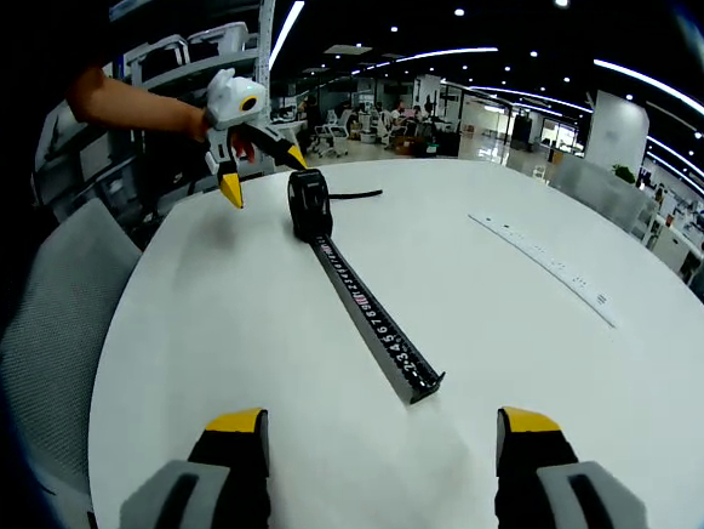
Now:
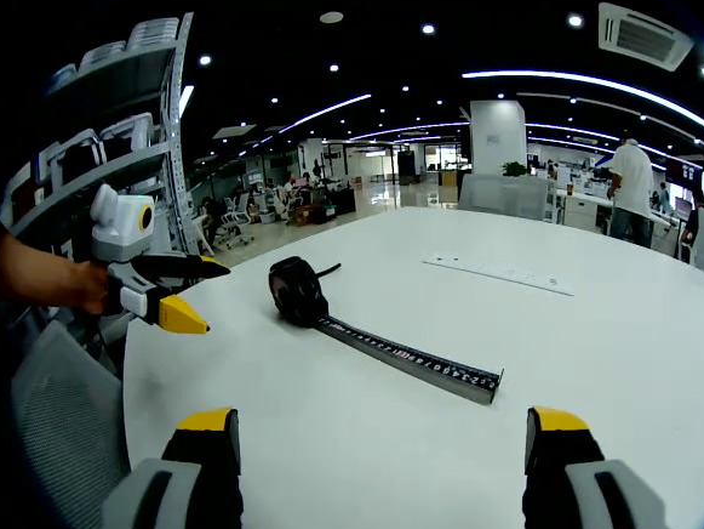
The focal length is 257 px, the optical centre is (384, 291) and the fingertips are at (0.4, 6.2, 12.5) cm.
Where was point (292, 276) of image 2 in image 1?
[301, 186]
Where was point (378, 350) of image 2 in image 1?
[344, 285]
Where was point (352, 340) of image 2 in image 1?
[329, 266]
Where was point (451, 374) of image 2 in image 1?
[390, 345]
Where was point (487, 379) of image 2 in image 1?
[422, 373]
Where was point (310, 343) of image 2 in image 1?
[296, 257]
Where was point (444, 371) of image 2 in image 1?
[385, 338]
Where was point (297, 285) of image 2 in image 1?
[302, 197]
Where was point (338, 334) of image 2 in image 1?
[323, 256]
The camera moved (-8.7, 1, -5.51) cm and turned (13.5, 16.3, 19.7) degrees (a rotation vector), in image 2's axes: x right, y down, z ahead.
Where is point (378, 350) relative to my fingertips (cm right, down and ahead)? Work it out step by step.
In image 1: (344, 285)
Lens distortion: small
Without the rotation = (344, 285) rotated by (-13.5, -16.3, -19.7) degrees = (274, 377)
Parallax in x = 274 - 378 = -104 px
Pixels from centre = 274 - 384 = -110 px
Depth = (focal length * move right - pixels from centre * move ahead) / parallax = (257 * (-8.7) - (-110) * (-5.51)) / (-104) = (-2235.9 - 606.1) / (-104) = -2842 / (-104) = 27.3 cm
Right of the camera = (x - centre x) * depth / focal length = (378 - 384) * 27.3 / 257 = -0.6 cm
Down from the camera = (y - centre y) * depth / focal length = (350 - 291) * 27.3 / 257 = 6.3 cm
From the fingertips = (right, down, depth) - fingertips = (-0.6, 6.3, 27.3) - (0.4, 6.2, 12.5) = (-1.0, 0.1, 14.8) cm
Would closing now pinch that exact spot? no
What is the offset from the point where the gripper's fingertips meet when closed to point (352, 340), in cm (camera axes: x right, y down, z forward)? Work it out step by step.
In image 1: (329, 266)
Lens distortion: small
Without the rotation = (329, 266) rotated by (-13.5, -16.3, -19.7) degrees = (250, 363)
Parallax in x = 250 - 352 = -102 px
Pixels from centre = 250 - 384 = -134 px
Depth = (focal length * move right - pixels from centre * move ahead) / parallax = (257 * (-8.7) - (-134) * (-5.51)) / (-102) = (-2235.9 - 738.34) / (-102) = -2974.24 / (-102) = 29.2 cm
Right of the camera ≈ -3.8 cm
Down from the camera ≈ 5.7 cm
From the fingertips = (right, down, depth) - fingertips = (-3.8, 5.7, 29.2) - (0.4, 6.2, 12.5) = (-4.2, -0.5, 16.7) cm
Would closing now pinch that exact spot? no
